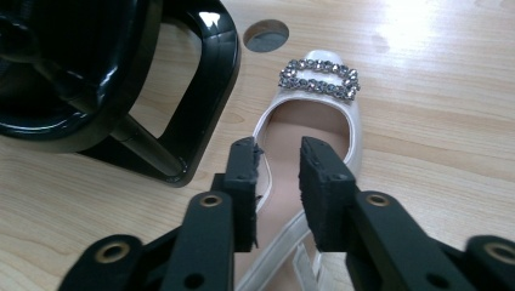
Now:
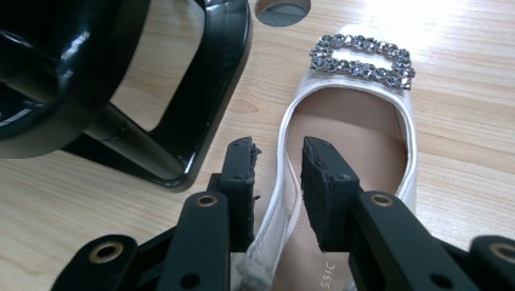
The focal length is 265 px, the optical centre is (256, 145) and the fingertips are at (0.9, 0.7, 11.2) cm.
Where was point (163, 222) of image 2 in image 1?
[167, 211]
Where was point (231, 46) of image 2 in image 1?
[222, 69]
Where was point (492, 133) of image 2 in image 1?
[430, 134]
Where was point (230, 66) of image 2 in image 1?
[221, 85]
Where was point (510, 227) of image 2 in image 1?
[440, 206]
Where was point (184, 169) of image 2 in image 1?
[183, 168]
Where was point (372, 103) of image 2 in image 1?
[326, 111]
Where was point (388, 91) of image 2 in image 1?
[336, 101]
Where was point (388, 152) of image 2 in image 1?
[343, 150]
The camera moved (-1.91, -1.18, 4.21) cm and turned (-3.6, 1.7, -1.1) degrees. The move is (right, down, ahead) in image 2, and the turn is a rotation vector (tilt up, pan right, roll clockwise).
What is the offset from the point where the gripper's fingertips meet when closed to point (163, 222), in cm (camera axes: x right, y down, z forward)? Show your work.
Match in image 1: (167, 211)
Lens distortion: small
Corrected for the turn = (167, 211) rotated by (3.6, -1.7, 1.1) degrees = (158, 192)
Parallax in y = 192 - 222 = -30 px
Pixels from centre = 192 - 145 = 47 px
Depth = (focal length * move down - pixels from centre * move ahead) / parallax = (265 * (-1.18) - 47 * 4.21) / (-30) = (-312.7 - 197.87) / (-30) = -510.57 / (-30) = 17.0 cm
Right of the camera = (x - centre x) * depth / focal length = (163 - 256) * 17.0 / 265 = -6.0 cm
Down from the camera = (y - centre y) * depth / focal length = (222 - 145) * 17.0 / 265 = 4.9 cm
From the fingertips = (right, down, depth) - fingertips = (-6.0, 4.9, 17.0) - (0.9, 0.7, 11.2) = (-6.9, 4.2, 5.8) cm
Between the fingers? no
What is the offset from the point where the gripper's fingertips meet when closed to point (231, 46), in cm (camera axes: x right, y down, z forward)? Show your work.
Match in image 1: (222, 69)
Lens distortion: small
Corrected for the turn = (222, 69) rotated by (3.6, -1.7, 1.1) degrees = (215, 50)
Parallax in x = 215 - 231 = -16 px
Pixels from centre = 215 - 256 = -41 px
Depth = (focal length * move right - pixels from centre * move ahead) / parallax = (265 * (-1.91) - (-41) * 4.21) / (-16) = (-506.15 - (-172.61)) / (-16) = -333.54 / (-16) = 20.8 cm
Right of the camera = (x - centre x) * depth / focal length = (231 - 256) * 20.8 / 265 = -2.0 cm
Down from the camera = (y - centre y) * depth / focal length = (46 - 145) * 20.8 / 265 = -7.8 cm
From the fingertips = (right, down, depth) - fingertips = (-2.0, -7.8, 20.8) - (0.9, 0.7, 11.2) = (-2.9, -8.5, 9.6) cm
Between the fingers? no
